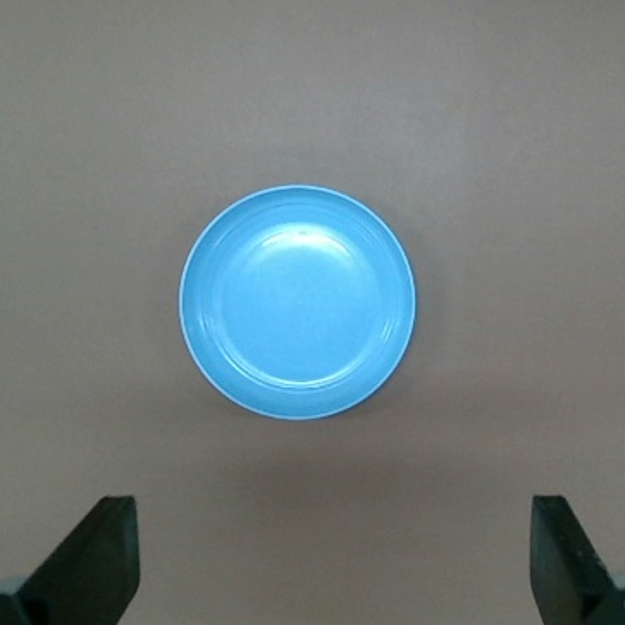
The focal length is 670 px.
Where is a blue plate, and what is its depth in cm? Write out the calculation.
Location: (298, 302)
Opposite edges: (179, 303), (415, 303)
Span in pixels = 415 - 179 = 236 px
Physical span ≈ 19.8 cm
Depth = focal length · physical span / span in pixels = 670 · 19.8 / 236 = 56.2 cm
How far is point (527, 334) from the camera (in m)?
0.593
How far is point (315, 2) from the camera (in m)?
0.580
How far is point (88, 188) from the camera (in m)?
0.573
